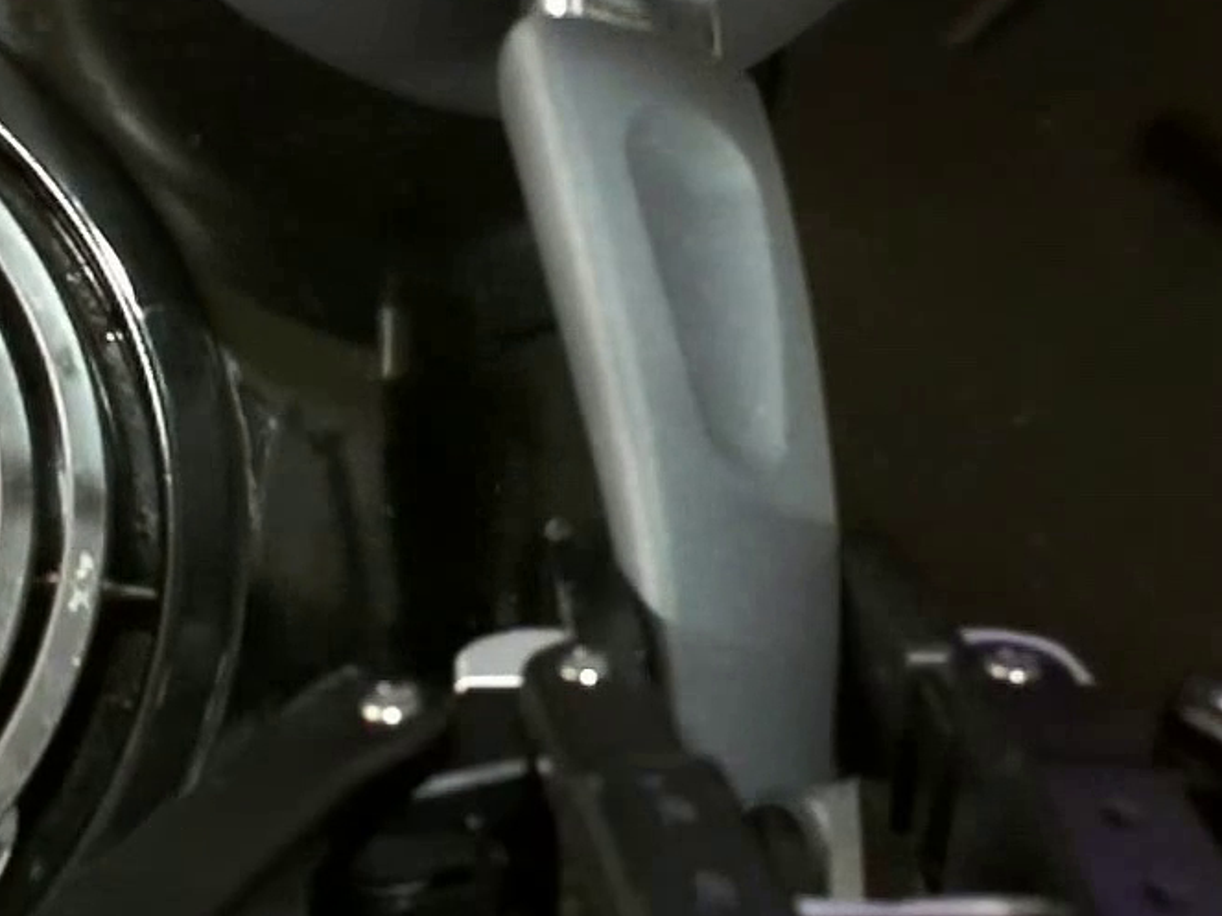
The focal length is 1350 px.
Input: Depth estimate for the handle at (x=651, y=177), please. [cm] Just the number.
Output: 15.9
